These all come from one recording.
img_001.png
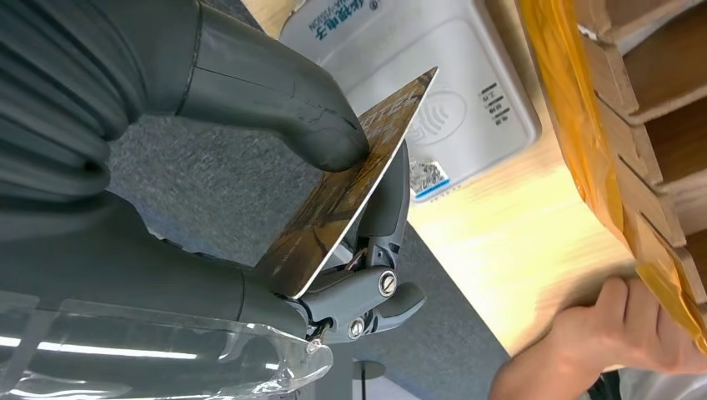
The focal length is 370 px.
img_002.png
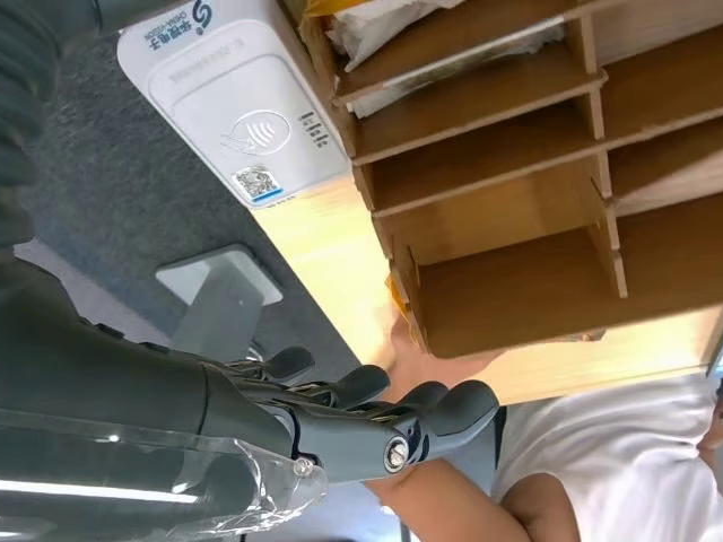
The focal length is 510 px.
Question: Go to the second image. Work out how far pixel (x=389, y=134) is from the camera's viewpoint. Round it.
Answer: Looks like 23 cm.

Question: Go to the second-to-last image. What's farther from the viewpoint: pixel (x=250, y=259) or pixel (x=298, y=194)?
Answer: That would be pixel (x=250, y=259).

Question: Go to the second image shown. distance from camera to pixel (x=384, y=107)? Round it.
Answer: I'd estimate 25 cm.

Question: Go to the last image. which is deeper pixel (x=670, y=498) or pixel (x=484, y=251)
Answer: Pixel (x=670, y=498) is further away.

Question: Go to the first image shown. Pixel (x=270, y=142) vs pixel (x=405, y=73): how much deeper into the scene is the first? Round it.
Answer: My estimate is 94 cm.

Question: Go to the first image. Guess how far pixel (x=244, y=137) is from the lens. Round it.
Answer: Pixel (x=244, y=137) sits about 108 cm away.

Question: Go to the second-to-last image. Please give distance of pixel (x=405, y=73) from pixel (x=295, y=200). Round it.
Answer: I'd say 114 cm.

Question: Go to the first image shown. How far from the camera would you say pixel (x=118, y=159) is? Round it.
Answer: Roughly 110 cm.

